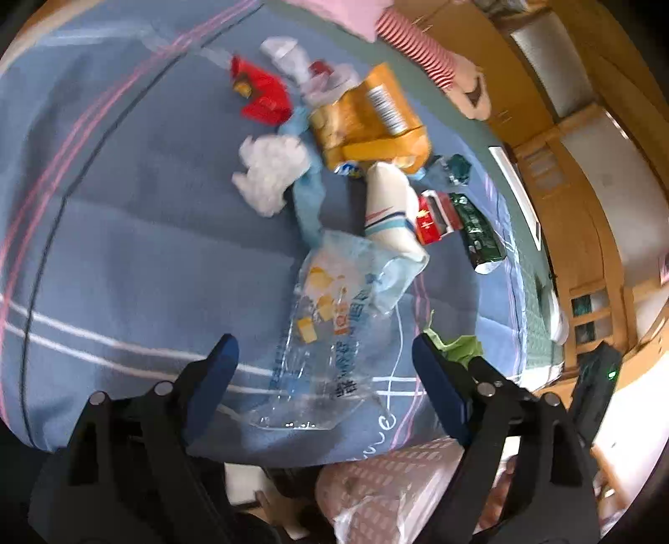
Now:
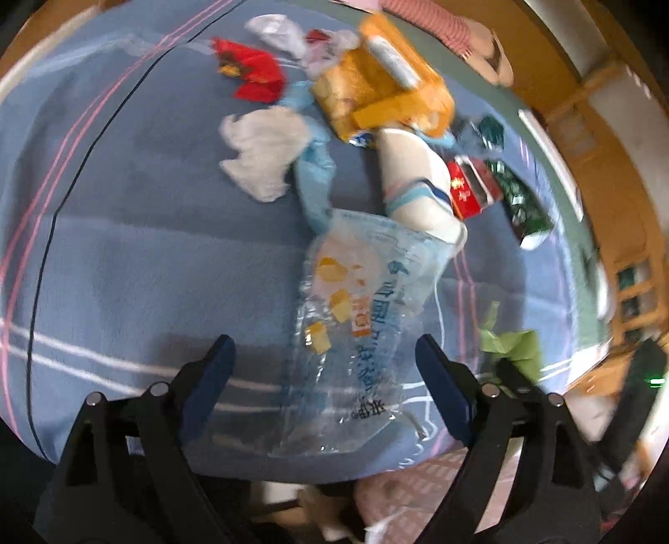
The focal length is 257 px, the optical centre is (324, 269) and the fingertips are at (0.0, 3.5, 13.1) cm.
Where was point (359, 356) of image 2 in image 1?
[338, 350]
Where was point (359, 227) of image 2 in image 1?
[343, 245]
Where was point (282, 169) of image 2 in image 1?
[282, 190]
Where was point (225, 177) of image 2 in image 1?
[233, 189]
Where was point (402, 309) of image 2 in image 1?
[374, 311]
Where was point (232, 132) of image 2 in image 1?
[246, 152]
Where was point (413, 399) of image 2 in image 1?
[379, 391]
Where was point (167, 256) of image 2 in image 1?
[176, 253]
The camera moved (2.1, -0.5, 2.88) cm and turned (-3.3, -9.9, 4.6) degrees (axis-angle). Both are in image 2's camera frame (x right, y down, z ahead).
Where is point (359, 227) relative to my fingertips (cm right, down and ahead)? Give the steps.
Same point in image 1: (343, 245)
Lens distortion: small
With the camera's turn undone = (343, 245) rotated by (3.3, 9.9, -4.6) degrees = (386, 226)
Parallax in x = 386 − 359 = 27 px
Pixels from centre = 386 − 324 = 62 px
Depth = (focal length × move right − pixels from centre × move ahead) ÷ parallax = (257 × 2.1 − 62 × 2.88) ÷ 27 = (539.7 − 178.56) ÷ 27 = 361.14 ÷ 27 = 13.4 cm
Right of the camera = (x − centre x) × depth ÷ focal length = (359 − 324) × 13.4 ÷ 257 = 1.8 cm
Down from the camera = (y − centre y) × depth ÷ focal length = (227 − 269) × 13.4 ÷ 257 = -2.2 cm
From the fingertips = (right, down, depth) − fingertips = (1.8, -2.2, 13.4) − (0.0, 3.5, 13.1) = (1.8, -5.7, 0.3) cm
Between the fingers? no
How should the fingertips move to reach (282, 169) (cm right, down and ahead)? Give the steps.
Same point in image 1: (282, 190)
Lens distortion: small
With the camera's turn undone = (282, 190) rotated by (3.3, 9.9, -4.6) degrees = (320, 177)
Parallax in x = 320 − 282 = 38 px
Pixels from centre = 320 − 324 = -4 px
Depth = (focal length × move right − pixels from centre × move ahead) ÷ parallax = (257 × 2.1 − (-4) × 2.88) ÷ 38 = (539.7 − (-11.52)) ÷ 38 = 551.22 ÷ 38 = 14.5 cm
Right of the camera ≈ -2.5 cm
Down from the camera ≈ -6.0 cm
From the fingertips = (right, down, depth) − fingertips = (-2.5, -6.0, 14.5) − (0.0, 3.5, 13.1) = (-2.5, -9.5, 1.4) cm
Between the fingers? no
